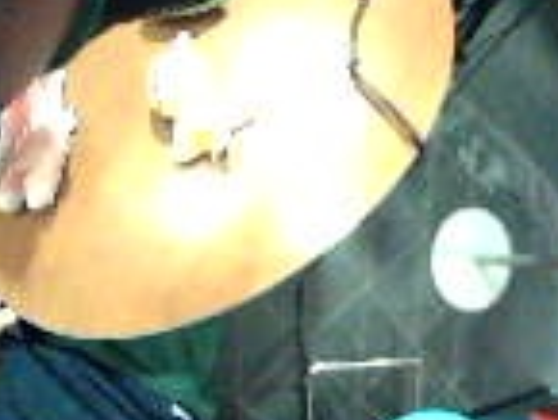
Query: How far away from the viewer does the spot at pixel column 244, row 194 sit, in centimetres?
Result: I'd say 30.3cm.
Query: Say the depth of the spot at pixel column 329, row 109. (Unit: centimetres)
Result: I'd say 30.7cm.
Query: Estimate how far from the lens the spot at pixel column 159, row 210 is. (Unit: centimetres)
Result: That's 30.0cm.
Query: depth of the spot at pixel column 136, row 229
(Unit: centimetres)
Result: 29.6cm.
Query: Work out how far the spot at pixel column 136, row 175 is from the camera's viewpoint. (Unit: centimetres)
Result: About 29.9cm.
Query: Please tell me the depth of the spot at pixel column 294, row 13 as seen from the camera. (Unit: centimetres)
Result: It's 31.8cm away.
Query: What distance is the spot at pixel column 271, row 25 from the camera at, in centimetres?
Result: Roughly 31.6cm from the viewpoint.
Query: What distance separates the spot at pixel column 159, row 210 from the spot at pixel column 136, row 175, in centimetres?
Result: It's about 4.2cm.
